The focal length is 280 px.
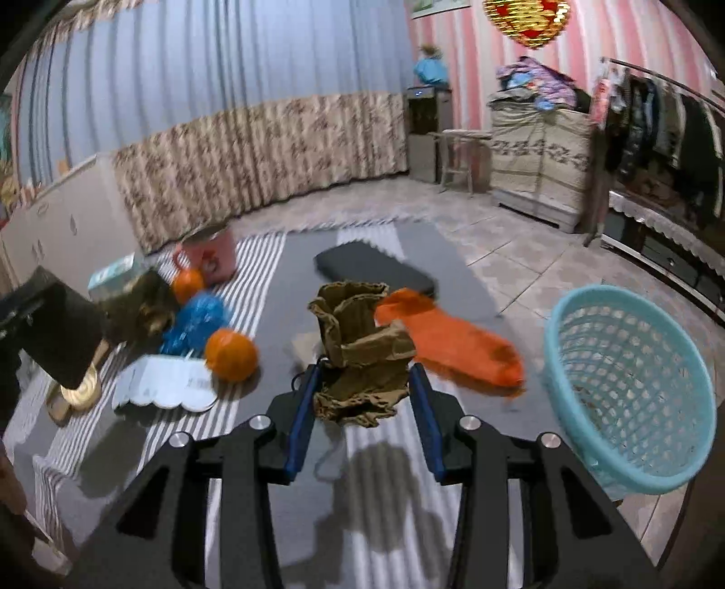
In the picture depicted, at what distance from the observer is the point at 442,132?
209.4 cm

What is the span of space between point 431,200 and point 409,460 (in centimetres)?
218.9

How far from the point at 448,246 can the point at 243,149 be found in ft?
7.165

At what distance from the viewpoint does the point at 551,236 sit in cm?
148.8

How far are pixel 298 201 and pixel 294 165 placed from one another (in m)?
0.353

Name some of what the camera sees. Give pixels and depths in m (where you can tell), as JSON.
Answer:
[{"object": "white paper slip", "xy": [168, 385], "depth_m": 0.192}, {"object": "crumpled brown paper bag", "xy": [363, 345], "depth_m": 0.117}, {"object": "basket", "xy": [630, 390]}, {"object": "black case", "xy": [376, 267], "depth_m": 0.323}, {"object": "orange cloth", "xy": [449, 340], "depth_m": 0.226}, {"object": "blue plastic bag", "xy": [195, 322], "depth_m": 0.235}]

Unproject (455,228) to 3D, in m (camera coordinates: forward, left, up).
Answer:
(1.605, -0.559, 0.422)

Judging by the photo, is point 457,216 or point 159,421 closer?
point 159,421

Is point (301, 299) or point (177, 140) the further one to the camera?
point (177, 140)

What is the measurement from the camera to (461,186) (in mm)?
2363

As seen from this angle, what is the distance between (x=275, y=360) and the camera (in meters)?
0.239

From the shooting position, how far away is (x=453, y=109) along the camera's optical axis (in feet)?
7.241

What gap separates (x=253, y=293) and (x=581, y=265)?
160.5 cm

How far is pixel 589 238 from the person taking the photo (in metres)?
1.406

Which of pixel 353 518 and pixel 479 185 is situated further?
pixel 479 185

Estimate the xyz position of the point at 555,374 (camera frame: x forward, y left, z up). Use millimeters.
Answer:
(170, -146, -58)

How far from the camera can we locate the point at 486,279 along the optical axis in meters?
1.147

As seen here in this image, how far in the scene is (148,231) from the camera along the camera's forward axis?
67.09 inches
